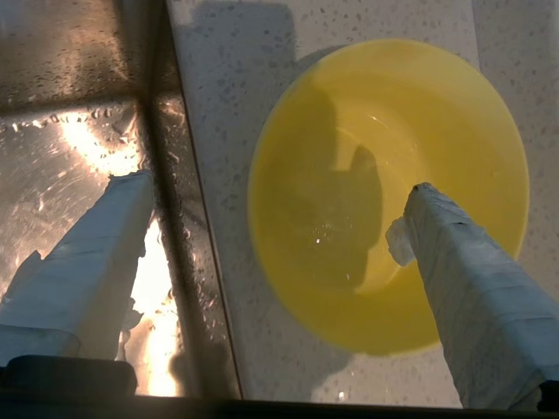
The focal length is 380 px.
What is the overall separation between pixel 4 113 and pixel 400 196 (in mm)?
359

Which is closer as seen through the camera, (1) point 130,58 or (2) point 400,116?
(2) point 400,116

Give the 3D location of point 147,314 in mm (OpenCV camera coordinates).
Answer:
(-138, 110, 379)

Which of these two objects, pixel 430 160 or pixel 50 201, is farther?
pixel 50 201

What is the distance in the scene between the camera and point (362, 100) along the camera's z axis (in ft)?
0.63

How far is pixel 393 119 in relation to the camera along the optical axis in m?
0.20

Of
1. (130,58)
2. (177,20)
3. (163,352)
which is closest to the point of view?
(177,20)

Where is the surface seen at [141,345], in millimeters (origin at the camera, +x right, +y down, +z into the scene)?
(-144, 142, 378)

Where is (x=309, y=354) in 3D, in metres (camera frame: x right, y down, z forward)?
(0.015, 0.076, 0.199)

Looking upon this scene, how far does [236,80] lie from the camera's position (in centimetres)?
18.1

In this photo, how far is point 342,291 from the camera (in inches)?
7.62

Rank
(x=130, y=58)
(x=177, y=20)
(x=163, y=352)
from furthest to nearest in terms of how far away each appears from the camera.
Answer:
1. (x=163, y=352)
2. (x=130, y=58)
3. (x=177, y=20)

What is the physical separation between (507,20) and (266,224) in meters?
0.17

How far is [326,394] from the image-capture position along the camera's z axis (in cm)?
20.3

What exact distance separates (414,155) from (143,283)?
0.29 metres

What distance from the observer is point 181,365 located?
38.9 cm

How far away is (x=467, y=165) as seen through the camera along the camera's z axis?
0.634 ft

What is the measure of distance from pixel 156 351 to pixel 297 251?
0.27m

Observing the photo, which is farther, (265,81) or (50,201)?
(50,201)

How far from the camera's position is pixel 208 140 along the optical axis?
0.18 meters

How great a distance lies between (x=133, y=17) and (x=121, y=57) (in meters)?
0.07

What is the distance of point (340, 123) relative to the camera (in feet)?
0.64
